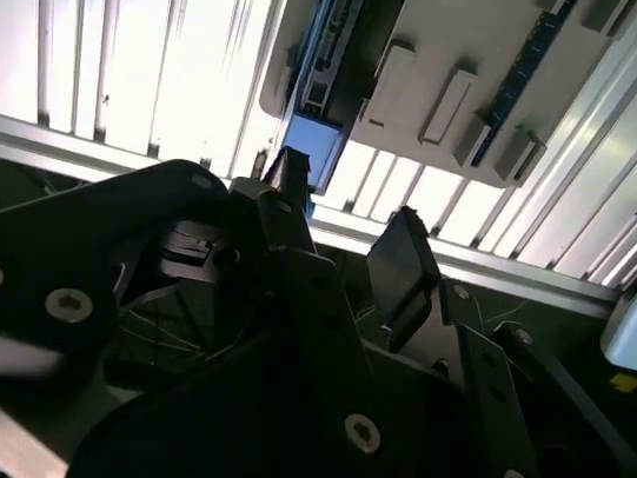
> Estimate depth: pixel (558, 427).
~9.9 cm
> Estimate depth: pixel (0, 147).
~34.3 cm
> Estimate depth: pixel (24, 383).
~6.3 cm
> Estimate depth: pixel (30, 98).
~32.6 cm
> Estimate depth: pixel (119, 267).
~8.8 cm
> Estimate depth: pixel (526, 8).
~29.1 cm
